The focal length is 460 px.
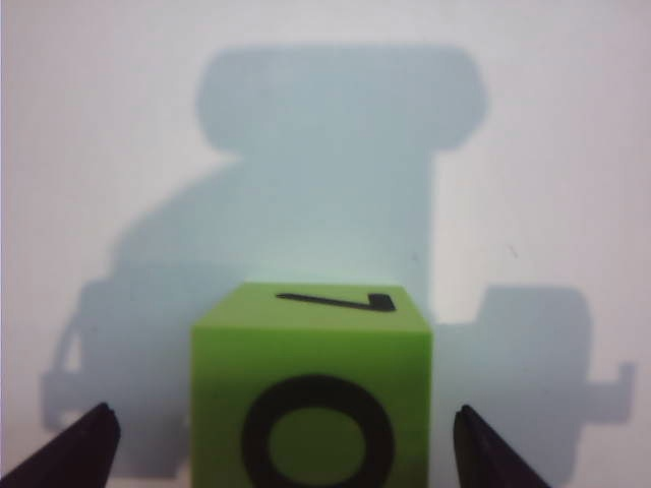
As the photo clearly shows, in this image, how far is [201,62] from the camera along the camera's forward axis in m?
0.139

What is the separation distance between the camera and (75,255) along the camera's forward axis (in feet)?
0.478

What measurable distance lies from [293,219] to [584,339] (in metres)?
0.096

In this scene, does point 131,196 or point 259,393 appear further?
point 131,196

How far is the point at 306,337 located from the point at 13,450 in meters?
0.127

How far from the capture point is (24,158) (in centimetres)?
14.3

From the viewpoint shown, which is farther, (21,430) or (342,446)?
(21,430)

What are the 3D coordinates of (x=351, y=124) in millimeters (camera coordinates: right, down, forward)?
(6, -35, 139)

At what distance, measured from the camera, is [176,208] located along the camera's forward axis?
0.143 m

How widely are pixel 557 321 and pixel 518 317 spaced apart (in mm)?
12

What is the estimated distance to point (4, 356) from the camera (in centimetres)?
15.0

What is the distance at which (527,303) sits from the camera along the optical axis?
14.2 centimetres

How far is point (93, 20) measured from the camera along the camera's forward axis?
0.454ft

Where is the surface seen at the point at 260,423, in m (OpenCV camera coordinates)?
(-0.014, 0.037, 0.095)

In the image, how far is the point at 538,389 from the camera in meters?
0.144

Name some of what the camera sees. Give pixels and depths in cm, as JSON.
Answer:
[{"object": "green block", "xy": [310, 398], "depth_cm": 9.5}]

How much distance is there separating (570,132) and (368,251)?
68 millimetres
